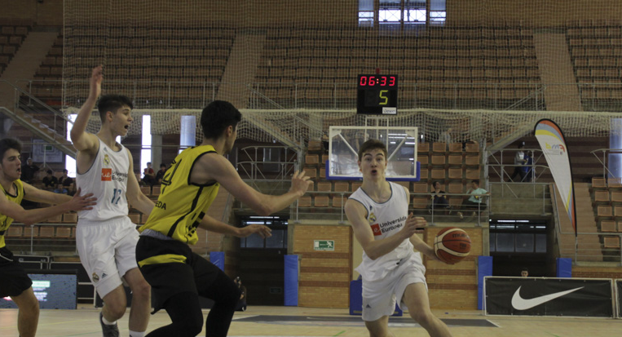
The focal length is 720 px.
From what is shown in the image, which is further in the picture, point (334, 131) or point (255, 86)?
point (255, 86)

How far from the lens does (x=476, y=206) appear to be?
2205 cm

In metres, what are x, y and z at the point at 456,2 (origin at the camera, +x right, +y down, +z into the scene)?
(5.70, -6.47, 28.64)

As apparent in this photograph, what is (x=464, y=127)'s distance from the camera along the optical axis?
75.3 feet

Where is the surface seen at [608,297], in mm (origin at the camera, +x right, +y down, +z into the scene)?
(6750, 2929, 16502)

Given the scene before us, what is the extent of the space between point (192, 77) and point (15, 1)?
10532 mm

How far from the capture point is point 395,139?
67.3 feet

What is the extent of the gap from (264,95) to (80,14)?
26.0 feet

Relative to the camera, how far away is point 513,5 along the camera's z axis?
95.2ft

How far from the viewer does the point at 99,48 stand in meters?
27.2

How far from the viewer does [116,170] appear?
5357 mm

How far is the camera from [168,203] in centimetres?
427

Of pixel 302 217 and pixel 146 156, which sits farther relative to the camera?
pixel 146 156

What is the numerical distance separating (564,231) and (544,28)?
1070 cm

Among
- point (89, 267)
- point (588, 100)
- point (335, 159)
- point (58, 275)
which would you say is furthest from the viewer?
point (588, 100)

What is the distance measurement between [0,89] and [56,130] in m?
2.54

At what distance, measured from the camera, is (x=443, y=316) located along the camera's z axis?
17.0 meters

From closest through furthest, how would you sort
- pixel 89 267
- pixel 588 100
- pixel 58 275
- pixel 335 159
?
pixel 89 267 < pixel 58 275 < pixel 335 159 < pixel 588 100

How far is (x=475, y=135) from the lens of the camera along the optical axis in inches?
905

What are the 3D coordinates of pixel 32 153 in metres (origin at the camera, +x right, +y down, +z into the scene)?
(-11.17, -0.59, 28.51)

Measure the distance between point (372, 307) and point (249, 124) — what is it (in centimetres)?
1802

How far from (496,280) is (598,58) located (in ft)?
44.2

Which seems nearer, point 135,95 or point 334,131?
point 334,131
